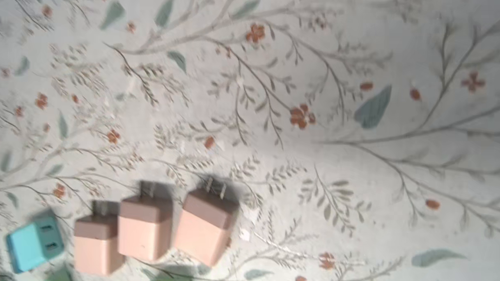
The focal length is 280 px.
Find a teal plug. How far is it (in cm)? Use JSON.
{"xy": [35, 244], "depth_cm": 27.9}
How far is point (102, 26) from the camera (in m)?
0.289
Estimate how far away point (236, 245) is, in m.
0.239
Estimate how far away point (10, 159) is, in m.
0.330
